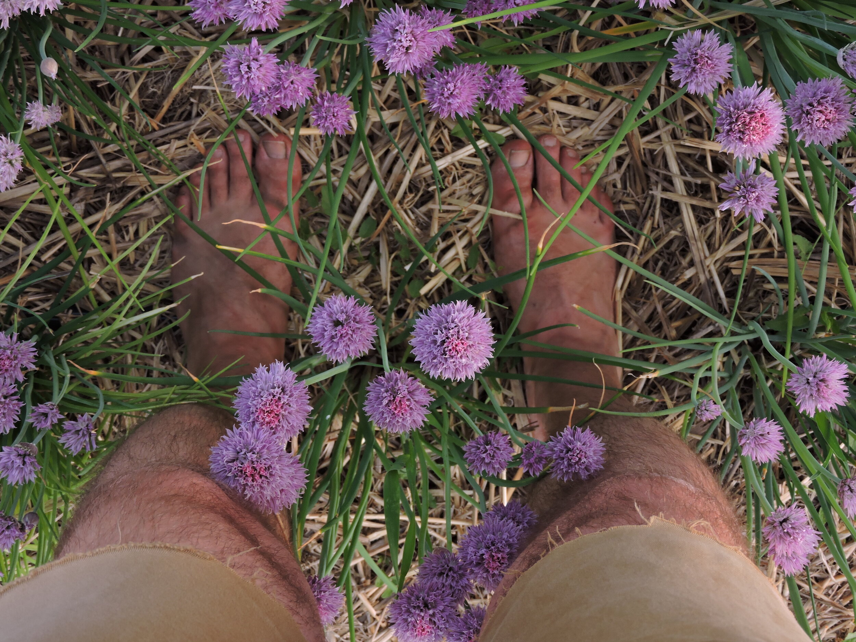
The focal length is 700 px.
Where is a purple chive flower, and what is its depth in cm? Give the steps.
Pixel: (257, 467)
Edges: (219, 441), (299, 496)
Span in pixels = √((299 − 219)² + (496 − 441)²) = 97 px
Actual span ≈ 4.5 cm
Depth = focal length × actual span / span in pixels = 700 × 4.5 / 97 = 32.5 cm
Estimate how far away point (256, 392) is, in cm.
31.9
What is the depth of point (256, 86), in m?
0.34
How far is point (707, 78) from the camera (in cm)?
32.4
